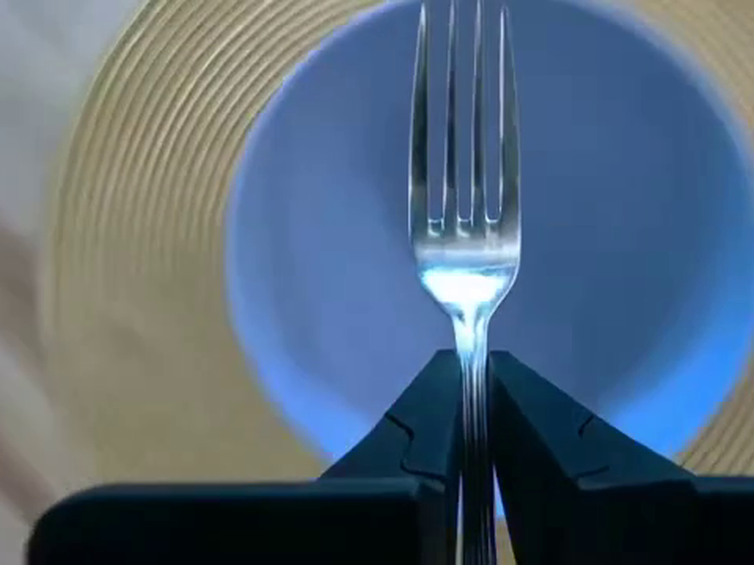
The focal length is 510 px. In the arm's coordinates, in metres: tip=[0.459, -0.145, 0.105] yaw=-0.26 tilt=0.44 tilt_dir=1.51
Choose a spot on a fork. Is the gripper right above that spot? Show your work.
Fork: pixel (465, 251)
Going straight down, the gripper lands at: (478, 346)
Error right in the image ≈ -0.003 m
Error up in the image ≈ 0.025 m
Image right, in the arm's axes = (cos(yaw), sin(yaw)) = (cos(-0.26), sin(-0.26)) = (0.966, -0.257)
Image up, in the arm's axes = (-sin(yaw), cos(yaw)) = (0.257, 0.966)
Move = error right · image right + error up · image up = -0.003 · (0.966, -0.257) + 0.025 · (0.257, 0.966) = (0.004, 0.025) m
New position = tip + move = (0.459, -0.145) + (0.004, 0.025) = (0.463, -0.120) m
Length of the move = √(0.004² + 0.025²) = 0.025 m
Lined up (within 0.02 m)? 0.025 ≥ 0.02, so no
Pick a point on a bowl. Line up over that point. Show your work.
Bowl: pixel (627, 314)
Going straight down, the gripper lands at: (478, 346)
Error right in the image ≈ 0.051 m
Error up in the image ≈ 0.012 m
Image right, in the arm's axes = (cos(yaw), sin(yaw)) = (cos(-0.26), sin(-0.26)) = (0.966, -0.257)
Image up, in the arm's axes = (-sin(yaw), cos(yaw)) = (0.257, 0.966)
Move = error right · image right + error up · image up = 0.051 · (0.966, -0.257) + 0.012 · (0.257, 0.966) = (0.052, -0.002) m
New position = tip + move = (0.459, -0.145) + (0.052, -0.002) = (0.511, -0.147) m
Length of the move = √(0.052² + (-0.002)²) = 0.052 m
Already lined up (within 0.02 m)? 0.052 ≥ 0.02, so no
